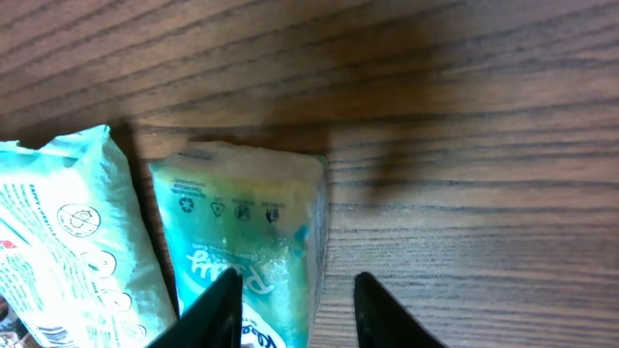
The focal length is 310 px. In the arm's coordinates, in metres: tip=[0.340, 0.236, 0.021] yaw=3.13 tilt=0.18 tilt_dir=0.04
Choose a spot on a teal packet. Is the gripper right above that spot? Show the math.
Teal packet: at (242, 193)
Going straight down, the gripper lands at: (306, 287)
Offset right in the picture ≈ -0.017 m
Offset up in the picture ≈ 0.031 m
Picture right, in the arm's axes = (cos(yaw), sin(yaw)) = (cos(3.13), sin(3.13)) = (-1.000, 0.012)
Picture up, in the arm's axes = (-sin(yaw), cos(yaw)) = (-0.012, -1.000)
Move = offset right * picture right + offset up * picture up = -0.017 * (-1.000, 0.012) + 0.031 * (-0.012, -1.000) = (0.017, -0.031) m
Goal = tip + move = (0.340, 0.236) + (0.017, -0.031) = (0.357, 0.205) m
Length of the move = sqrt(0.017^2 + (-0.031)^2) = 0.035 m
Lined up (within 0.02 m)? 0.035 >= 0.02, so no
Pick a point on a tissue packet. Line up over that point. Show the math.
Tissue packet: at (84, 293)
Going straight down, the gripper lands at: (306, 287)
Offset right in the picture ≈ -0.095 m
Offset up in the picture ≈ -0.029 m
Picture right, in the arm's axes = (cos(yaw), sin(yaw)) = (cos(3.13), sin(3.13)) = (-1.000, 0.012)
Picture up, in the arm's axes = (-sin(yaw), cos(yaw)) = (-0.012, -1.000)
Move = offset right * picture right + offset up * picture up = -0.095 * (-1.000, 0.012) + (-0.029) * (-0.012, -1.000) = (0.095, 0.028) m
Goal = tip + move = (0.340, 0.236) + (0.095, 0.028) = (0.435, 0.264) m
Length of the move = sqrt(0.095^2 + 0.028^2) = 0.099 m
Lined up before moving (within 0.02 m)? 0.099 >= 0.02, so no
